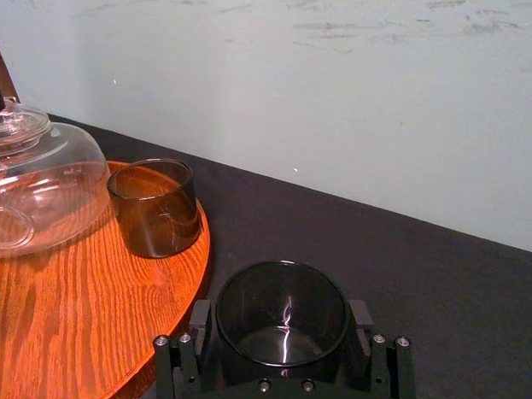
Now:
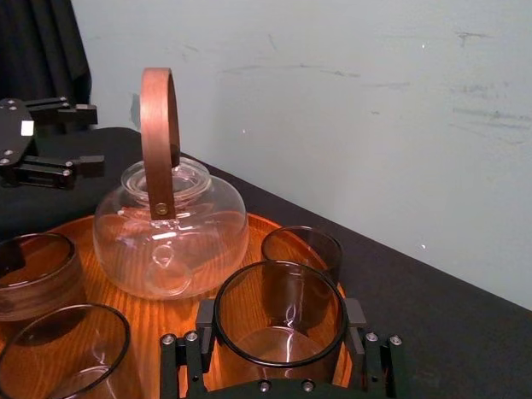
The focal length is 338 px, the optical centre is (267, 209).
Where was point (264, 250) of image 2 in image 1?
[109, 187]
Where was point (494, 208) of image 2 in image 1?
[342, 120]
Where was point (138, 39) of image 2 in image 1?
out of view
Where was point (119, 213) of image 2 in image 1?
out of view
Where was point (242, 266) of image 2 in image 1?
[107, 211]
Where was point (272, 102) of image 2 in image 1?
[133, 43]
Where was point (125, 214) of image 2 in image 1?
out of view
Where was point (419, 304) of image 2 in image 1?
[285, 220]
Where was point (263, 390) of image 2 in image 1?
on the gripper
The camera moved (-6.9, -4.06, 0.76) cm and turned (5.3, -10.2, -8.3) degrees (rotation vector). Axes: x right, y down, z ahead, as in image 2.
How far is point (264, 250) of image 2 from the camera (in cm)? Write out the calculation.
Same point in image 1: (109, 187)
Lens distortion: small
With the camera's turn undone = (109, 187) rotated by (-5.3, 10.2, 8.3) degrees = (180, 202)
Disparity in x = 180 - 264 = -84 px
Pixels from centre = 180 - 267 = -87 px
Depth = (focal length * move right - pixels from centre * move ahead) / disparity = (338 * (-6.9) - (-87) * 0.76) / (-84) = (-2332.2 - (-66.12)) / (-84) = -2266.08 / (-84) = 27.0 cm
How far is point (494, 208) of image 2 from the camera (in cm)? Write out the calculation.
Same point in image 1: (342, 120)
Lens distortion: small
With the camera's turn undone = (342, 120) rotated by (-5.3, 10.2, 8.3) degrees = (417, 165)
Disparity in x = 417 - 494 = -77 px
Pixels from centre = 417 - 267 = 150 px
Depth = (focal length * move right - pixels from centre * move ahead) / disparity = (338 * (-6.9) - 150 * 0.76) / (-77) = (-2332.2 - 114) / (-77) = -2446.2 / (-77) = 31.8 cm
